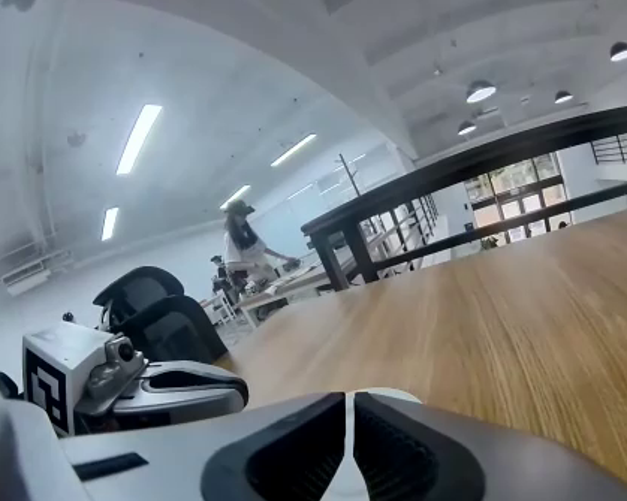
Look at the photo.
Operator: need distance the spot at pixel (534, 228) to the spot at pixel (243, 186)
Give it in cm. Roughly is fine.
Robot: Roughly 941 cm
Operator: Please tell me the depth of the spot at pixel (243, 186) as seen from the camera. Give it in cm. Roughly is fine.
Robot: Roughly 614 cm
Operator: From where the camera is, is the spot at pixel (499, 380) the more distant one compared to the spot at pixel (534, 228)?
Robot: No
Operator: Please compare the spot at pixel (195, 287) and the spot at pixel (307, 229) and say which is nearer to the camera.
Robot: The spot at pixel (307, 229)
